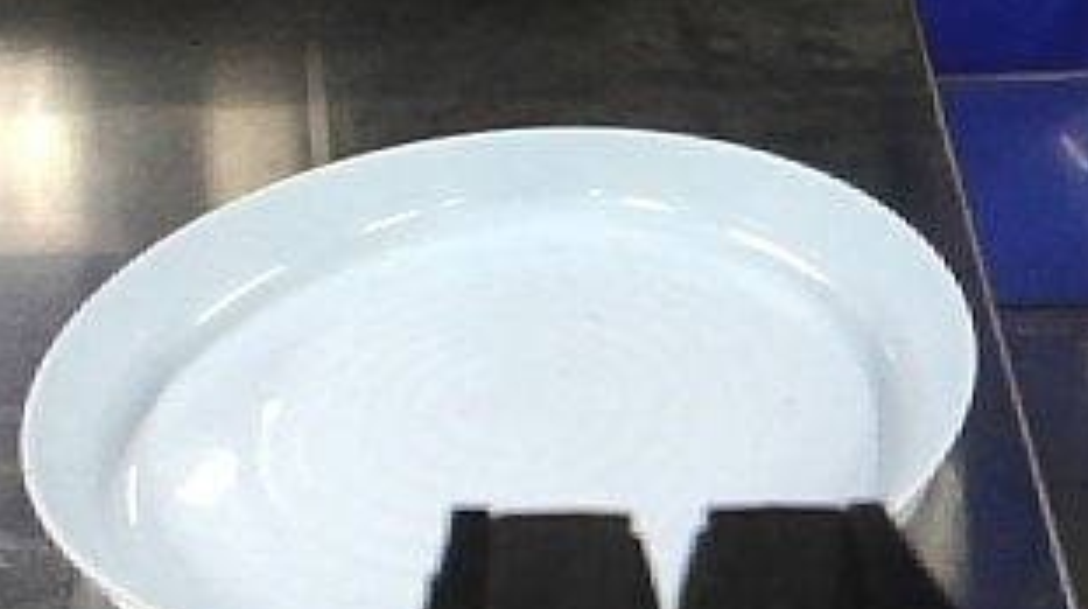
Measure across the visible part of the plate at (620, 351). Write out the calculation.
Physical size ≈ 18.5 cm
Edge pixels: (49, 531), (933, 253)
Apparent size = √((933 − 49)² + (531 − 253)²) = 927 px
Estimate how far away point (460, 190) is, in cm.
42.1
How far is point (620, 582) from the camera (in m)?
0.102
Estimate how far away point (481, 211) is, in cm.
42.0
